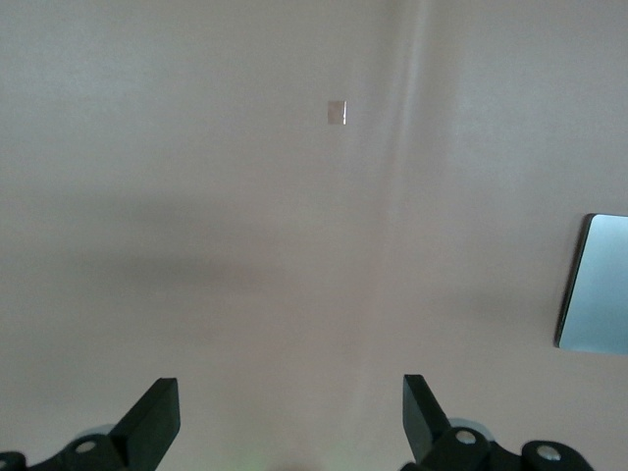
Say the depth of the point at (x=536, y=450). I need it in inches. 3.8 inches
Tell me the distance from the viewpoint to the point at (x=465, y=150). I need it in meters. 0.515 meters
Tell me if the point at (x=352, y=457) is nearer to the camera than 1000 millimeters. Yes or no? yes
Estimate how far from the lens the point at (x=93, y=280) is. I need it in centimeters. 56.0 centimeters
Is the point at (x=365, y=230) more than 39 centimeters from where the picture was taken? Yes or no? yes
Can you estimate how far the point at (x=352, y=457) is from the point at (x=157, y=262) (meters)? 0.448 meters
